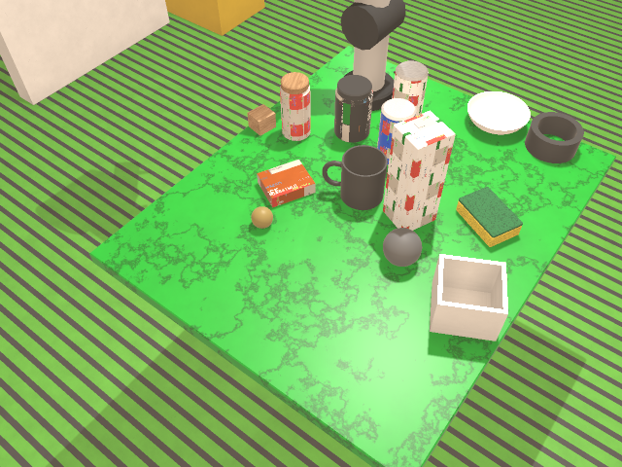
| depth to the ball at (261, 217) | 107.1 cm |
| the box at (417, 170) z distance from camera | 96.7 cm |
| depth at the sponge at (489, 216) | 107.1 cm |
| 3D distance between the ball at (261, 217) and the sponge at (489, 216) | 40.7 cm |
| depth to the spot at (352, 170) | 115.1 cm |
